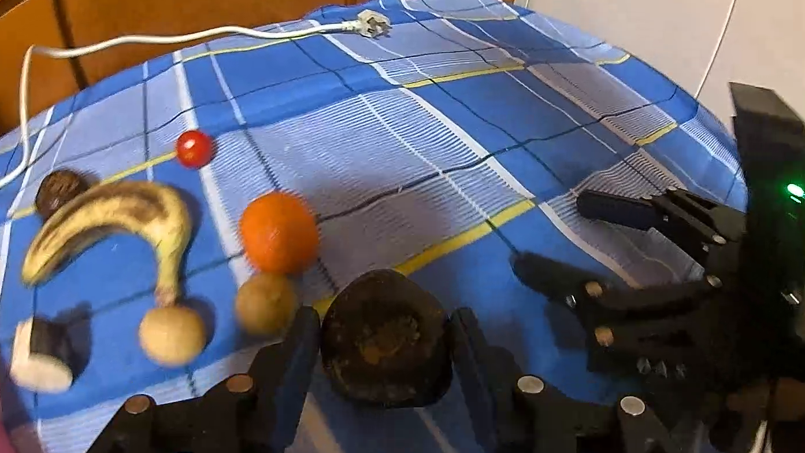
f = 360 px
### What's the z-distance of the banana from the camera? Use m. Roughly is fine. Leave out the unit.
0.16

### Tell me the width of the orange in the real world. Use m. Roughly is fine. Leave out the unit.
0.03

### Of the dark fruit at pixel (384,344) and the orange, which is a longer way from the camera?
orange

